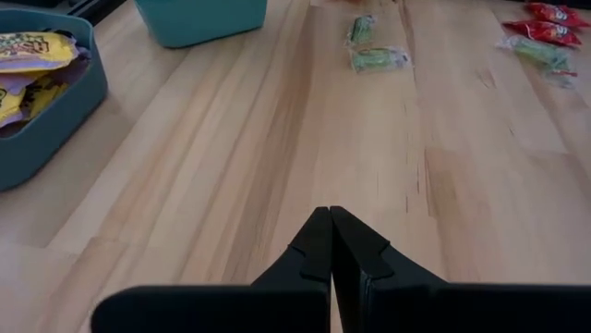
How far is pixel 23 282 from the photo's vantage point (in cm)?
17.5

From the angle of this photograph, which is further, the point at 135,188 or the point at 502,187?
the point at 502,187

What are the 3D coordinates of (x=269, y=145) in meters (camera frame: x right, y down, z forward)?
(-0.024, -0.020, 0.254)

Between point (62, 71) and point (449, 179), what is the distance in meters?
0.332

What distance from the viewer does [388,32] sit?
393 mm

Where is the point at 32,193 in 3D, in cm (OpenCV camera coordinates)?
(-18.9, 1.7, 21.2)

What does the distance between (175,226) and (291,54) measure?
0.237 meters

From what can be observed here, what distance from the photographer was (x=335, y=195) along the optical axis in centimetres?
22.7

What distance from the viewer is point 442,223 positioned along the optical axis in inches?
8.55

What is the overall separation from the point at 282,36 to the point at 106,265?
308 mm

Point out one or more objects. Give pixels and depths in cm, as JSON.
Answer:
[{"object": "teal bin", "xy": [199, 18], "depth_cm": 32.9}]

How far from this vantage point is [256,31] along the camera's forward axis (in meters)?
0.374

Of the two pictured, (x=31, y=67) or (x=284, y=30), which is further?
(x=284, y=30)

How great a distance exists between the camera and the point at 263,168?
0.783 ft

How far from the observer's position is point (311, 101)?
0.295m

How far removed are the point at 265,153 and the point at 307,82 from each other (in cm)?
10.7

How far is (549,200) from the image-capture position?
0.236 metres

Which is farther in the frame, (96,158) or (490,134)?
(490,134)
